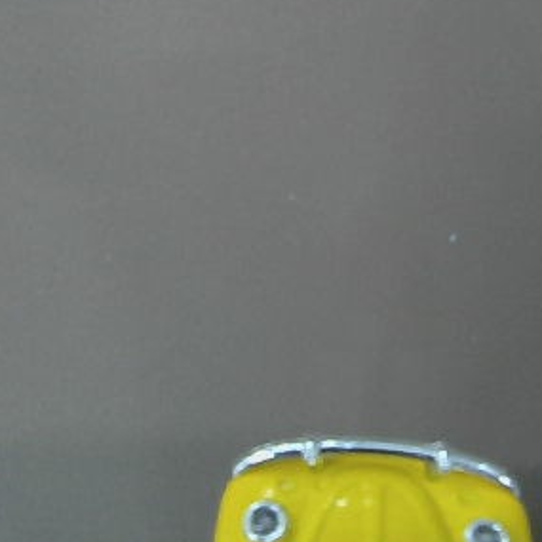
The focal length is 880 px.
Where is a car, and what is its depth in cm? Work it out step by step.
Pixel: (324, 514)
Opposite edges: (219, 516), (525, 516)
Span in pixels = 525 - 219 = 306 px
True span ≈ 4.4 cm
Depth = focal length · true span / span in pixels = 880 · 4.4 / 306 = 12.7 cm
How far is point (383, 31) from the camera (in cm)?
18.6
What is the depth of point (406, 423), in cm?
19.5
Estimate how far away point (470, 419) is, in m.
0.194
